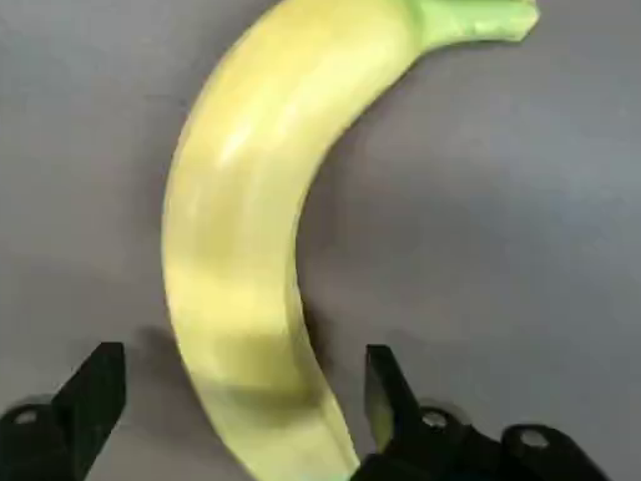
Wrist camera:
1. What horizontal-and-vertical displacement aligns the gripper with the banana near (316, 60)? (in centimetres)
2.0 centimetres to the right / 9.0 centimetres up
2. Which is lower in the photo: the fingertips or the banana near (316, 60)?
the fingertips
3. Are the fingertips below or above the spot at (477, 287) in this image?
below
